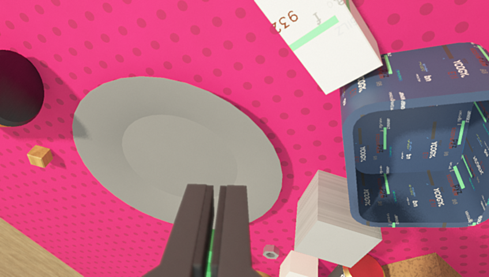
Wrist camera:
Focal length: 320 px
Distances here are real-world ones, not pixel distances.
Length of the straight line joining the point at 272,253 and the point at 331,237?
About 15.8 centimeters.
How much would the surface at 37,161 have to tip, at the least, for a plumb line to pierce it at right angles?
About 1°.
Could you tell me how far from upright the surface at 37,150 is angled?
About 0°.
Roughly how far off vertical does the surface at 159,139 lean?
About 90°.
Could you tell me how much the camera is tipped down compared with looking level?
About 46°.
